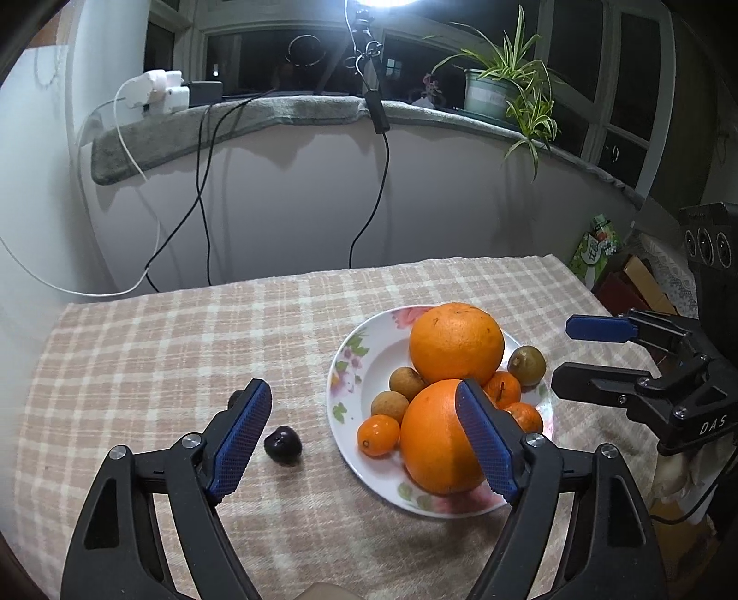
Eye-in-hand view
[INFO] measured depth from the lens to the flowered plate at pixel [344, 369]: 8 inches.
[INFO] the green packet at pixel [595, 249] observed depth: 24 inches.
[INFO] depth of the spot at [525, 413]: 6 inches.
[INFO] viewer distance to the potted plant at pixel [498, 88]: 15 inches.
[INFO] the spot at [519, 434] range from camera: 3 inches.
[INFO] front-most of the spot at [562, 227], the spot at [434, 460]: The spot at [434, 460].
